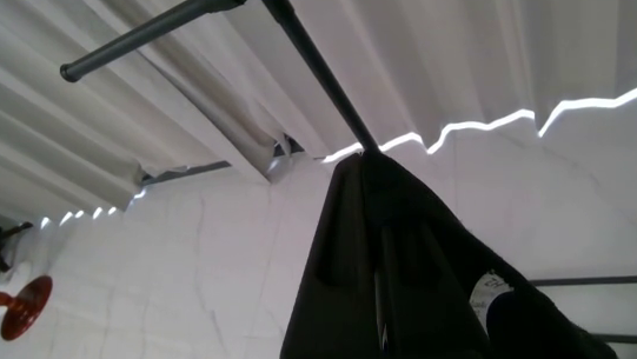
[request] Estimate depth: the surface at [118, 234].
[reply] 2.31 metres
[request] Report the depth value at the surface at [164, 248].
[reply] 2.04 metres
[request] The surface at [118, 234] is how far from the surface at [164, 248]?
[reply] 0.48 metres
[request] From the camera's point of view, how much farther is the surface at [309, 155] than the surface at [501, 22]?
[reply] 0.74 metres
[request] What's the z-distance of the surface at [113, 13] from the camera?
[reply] 1.31 metres
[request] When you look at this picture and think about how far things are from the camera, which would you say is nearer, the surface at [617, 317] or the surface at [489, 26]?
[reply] The surface at [617, 317]
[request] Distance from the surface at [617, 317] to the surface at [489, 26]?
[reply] 0.89 metres
